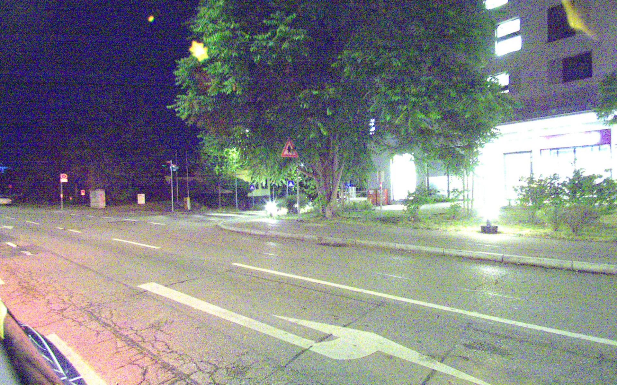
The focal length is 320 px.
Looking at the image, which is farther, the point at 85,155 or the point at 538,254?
the point at 85,155

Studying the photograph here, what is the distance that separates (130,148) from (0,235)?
23041 millimetres

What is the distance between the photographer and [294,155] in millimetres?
12415

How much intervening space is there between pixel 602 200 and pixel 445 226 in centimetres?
436

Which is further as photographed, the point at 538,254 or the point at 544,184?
the point at 544,184

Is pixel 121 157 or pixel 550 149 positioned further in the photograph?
pixel 121 157

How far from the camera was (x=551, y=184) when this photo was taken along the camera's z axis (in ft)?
33.2

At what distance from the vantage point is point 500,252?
649 cm

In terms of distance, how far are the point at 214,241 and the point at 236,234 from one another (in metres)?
1.51

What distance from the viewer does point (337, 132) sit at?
34.8 ft

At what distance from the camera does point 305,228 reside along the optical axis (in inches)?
414

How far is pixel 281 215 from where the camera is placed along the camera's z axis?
1567 centimetres

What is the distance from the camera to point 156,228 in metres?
13.5

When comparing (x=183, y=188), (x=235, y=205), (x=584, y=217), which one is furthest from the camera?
(x=183, y=188)

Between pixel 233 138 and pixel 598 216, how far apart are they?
10.5 m

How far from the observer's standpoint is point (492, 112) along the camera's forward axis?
29.9 ft

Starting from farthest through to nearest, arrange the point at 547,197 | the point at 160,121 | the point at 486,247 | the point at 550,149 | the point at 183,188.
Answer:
the point at 183,188 > the point at 160,121 > the point at 550,149 > the point at 547,197 > the point at 486,247

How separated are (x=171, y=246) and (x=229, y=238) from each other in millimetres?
1937

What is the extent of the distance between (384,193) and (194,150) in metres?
18.6

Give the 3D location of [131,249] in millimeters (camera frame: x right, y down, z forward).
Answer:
(-4370, 1434, 8154)

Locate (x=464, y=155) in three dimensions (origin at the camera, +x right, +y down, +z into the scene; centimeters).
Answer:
(512, -111, 1021)

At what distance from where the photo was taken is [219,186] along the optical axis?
105ft

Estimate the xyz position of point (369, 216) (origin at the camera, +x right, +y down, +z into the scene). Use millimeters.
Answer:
(2898, 1081, 14076)
